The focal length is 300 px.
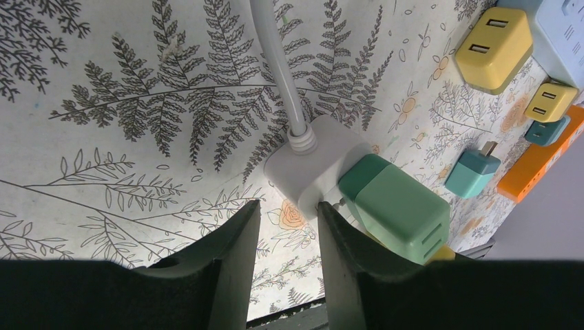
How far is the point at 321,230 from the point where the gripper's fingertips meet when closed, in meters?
0.03

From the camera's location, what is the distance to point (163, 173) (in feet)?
0.41

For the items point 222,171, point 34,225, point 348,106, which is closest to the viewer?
point 34,225

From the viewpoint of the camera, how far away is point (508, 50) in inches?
7.38

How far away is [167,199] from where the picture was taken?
133 mm

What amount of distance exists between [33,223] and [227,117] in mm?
82

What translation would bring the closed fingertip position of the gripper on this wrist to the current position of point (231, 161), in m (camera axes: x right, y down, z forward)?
(-0.028, -0.022, -0.007)

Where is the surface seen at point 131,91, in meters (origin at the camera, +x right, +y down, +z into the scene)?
(-0.057, -0.027, 0.102)

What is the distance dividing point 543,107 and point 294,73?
342mm

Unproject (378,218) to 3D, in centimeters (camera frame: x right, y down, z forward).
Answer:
(3.7, 2.2, 12.8)

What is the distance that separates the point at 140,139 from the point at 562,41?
0.983 feet

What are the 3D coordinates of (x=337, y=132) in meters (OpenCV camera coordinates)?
(0.022, -0.018, 0.147)

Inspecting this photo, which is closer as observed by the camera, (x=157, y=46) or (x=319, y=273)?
(x=157, y=46)

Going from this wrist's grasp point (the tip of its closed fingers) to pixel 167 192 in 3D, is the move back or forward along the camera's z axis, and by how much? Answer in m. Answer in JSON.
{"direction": "back", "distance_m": 0.018}

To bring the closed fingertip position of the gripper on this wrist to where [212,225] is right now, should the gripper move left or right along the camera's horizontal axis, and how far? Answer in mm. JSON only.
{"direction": "left", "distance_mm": 41}

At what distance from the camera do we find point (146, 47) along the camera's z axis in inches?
3.86

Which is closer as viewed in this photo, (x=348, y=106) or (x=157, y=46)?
(x=157, y=46)

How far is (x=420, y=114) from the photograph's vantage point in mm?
217

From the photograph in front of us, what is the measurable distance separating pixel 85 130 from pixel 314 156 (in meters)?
0.09

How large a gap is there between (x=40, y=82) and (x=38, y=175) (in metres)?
0.03

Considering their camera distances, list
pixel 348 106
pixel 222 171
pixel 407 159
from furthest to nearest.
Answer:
pixel 407 159, pixel 348 106, pixel 222 171

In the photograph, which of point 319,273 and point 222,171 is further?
point 319,273

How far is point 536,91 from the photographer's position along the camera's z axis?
0.33 m

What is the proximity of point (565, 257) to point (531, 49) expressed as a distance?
640 millimetres

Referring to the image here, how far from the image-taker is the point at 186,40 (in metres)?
0.10

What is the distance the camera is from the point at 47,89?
0.292ft

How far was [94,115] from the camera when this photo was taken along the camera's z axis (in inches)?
3.93
